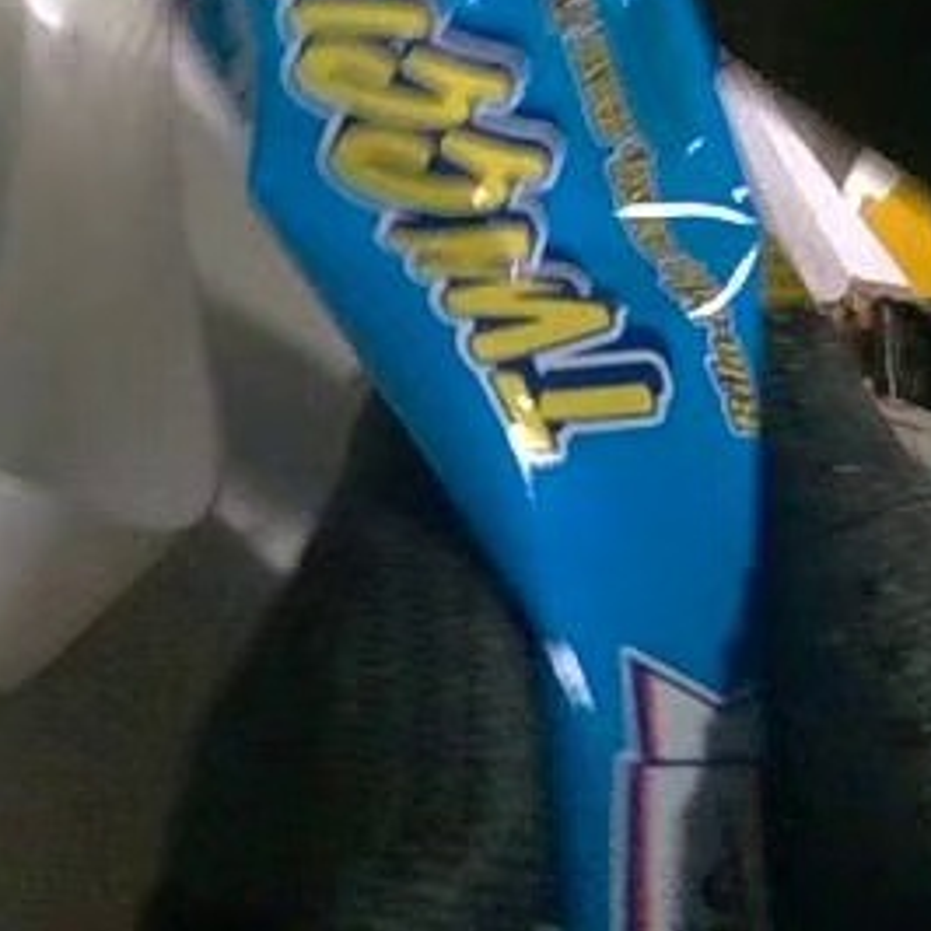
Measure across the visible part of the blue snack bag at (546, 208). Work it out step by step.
Actual span ≈ 2.3 cm
Edge pixels: (326, 300), (726, 133)
Span in the image = sqrt((726 - 326)^2 + (300 - 133)^2) = 433 px
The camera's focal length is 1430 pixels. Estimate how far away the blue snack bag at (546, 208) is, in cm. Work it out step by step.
Depth = focal length * actual span / span in the image = 1430 * 2.3 / 433 = 7.6 cm
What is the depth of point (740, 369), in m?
0.070
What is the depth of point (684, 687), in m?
0.062
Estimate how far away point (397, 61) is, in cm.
7.3
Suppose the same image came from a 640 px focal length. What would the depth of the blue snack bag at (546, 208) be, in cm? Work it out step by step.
Depth = focal length * actual span / span in the image = 640 * 2.3 / 433 = 3.4 cm
